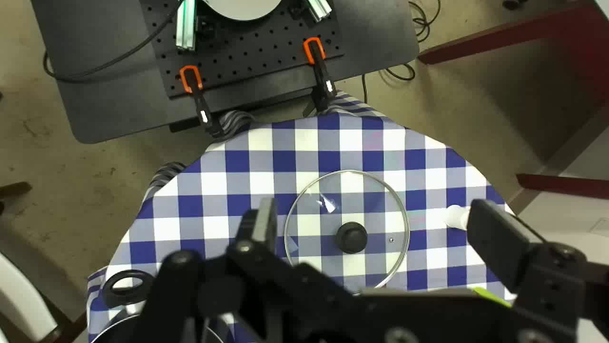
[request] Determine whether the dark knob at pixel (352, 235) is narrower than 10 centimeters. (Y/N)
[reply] Y
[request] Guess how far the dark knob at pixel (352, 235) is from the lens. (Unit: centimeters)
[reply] 63 centimeters or so.
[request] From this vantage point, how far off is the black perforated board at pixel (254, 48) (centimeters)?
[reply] Around 58 centimeters.
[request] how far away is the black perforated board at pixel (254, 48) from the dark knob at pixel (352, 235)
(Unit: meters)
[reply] Approximately 0.36 meters.
